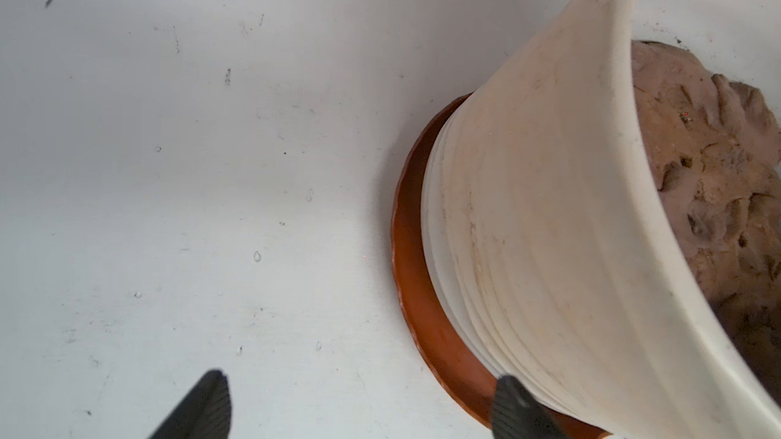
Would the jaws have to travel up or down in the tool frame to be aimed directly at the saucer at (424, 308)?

You'd move down.

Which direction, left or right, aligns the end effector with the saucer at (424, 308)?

The answer is right.

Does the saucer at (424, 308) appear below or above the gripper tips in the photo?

In the photo, the saucer at (424, 308) is above the gripper tips.

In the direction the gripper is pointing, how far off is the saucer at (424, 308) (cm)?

The saucer at (424, 308): 11.8 cm.

